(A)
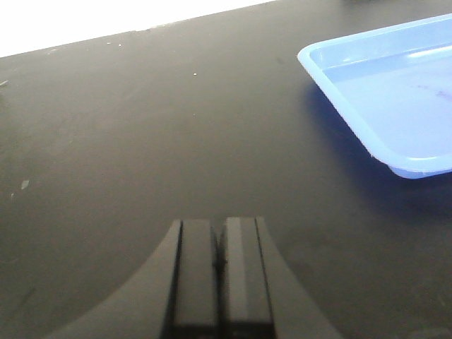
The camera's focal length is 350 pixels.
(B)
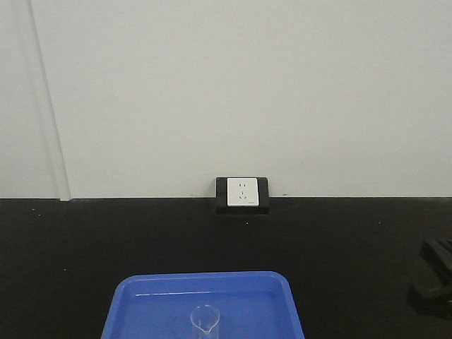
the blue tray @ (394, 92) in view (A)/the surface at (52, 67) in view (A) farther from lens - the surface at (52, 67) in view (A)
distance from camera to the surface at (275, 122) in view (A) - 37.7 centimeters
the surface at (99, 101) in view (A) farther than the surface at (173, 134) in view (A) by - 10.7 centimeters
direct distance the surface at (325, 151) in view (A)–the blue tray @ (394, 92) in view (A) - 12.4 centimeters
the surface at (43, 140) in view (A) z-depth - 44.2 centimeters
